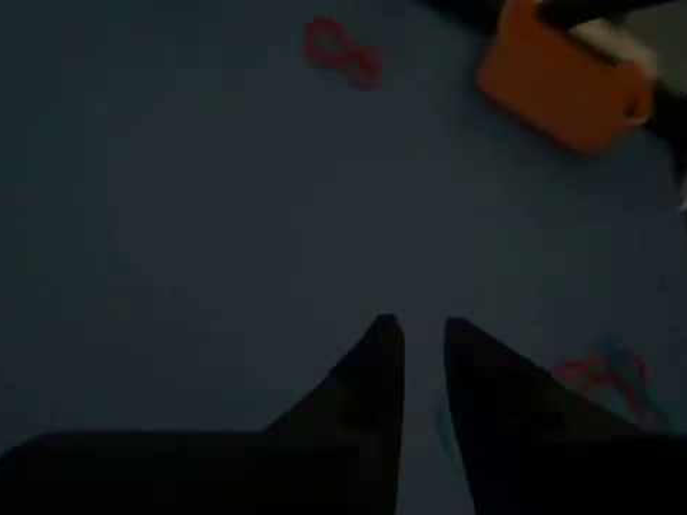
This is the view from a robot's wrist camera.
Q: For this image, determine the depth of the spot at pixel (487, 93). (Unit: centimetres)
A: Approx. 41.3 cm.
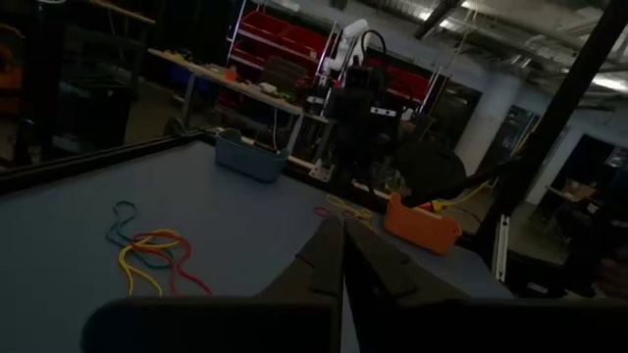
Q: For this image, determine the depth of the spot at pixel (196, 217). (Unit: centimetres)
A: Approx. 46.0 cm.
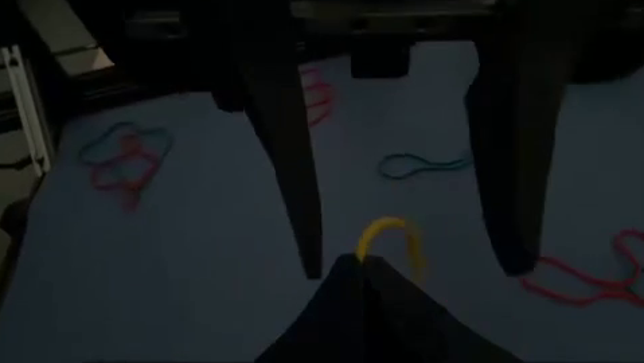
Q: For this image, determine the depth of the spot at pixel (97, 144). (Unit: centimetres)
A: Approx. 52.4 cm.
